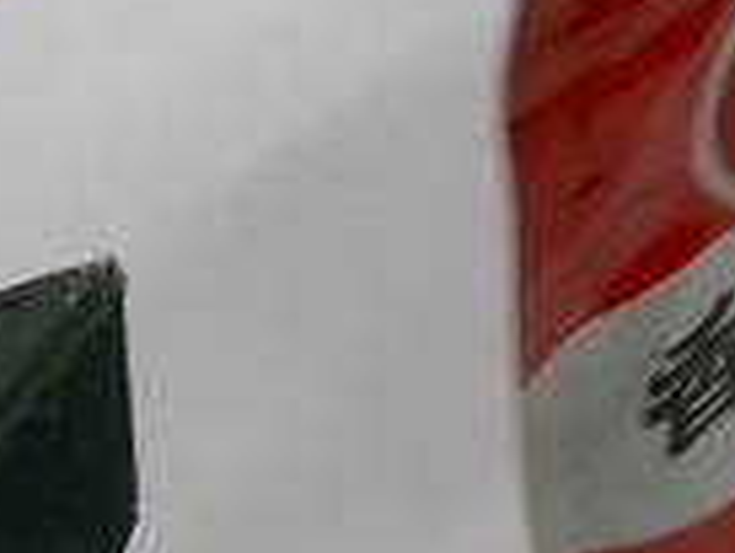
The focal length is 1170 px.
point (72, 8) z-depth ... 41 cm.
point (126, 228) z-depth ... 35 cm.
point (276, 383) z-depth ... 31 cm.
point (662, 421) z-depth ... 19 cm.
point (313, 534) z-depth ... 28 cm.
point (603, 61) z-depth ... 14 cm.
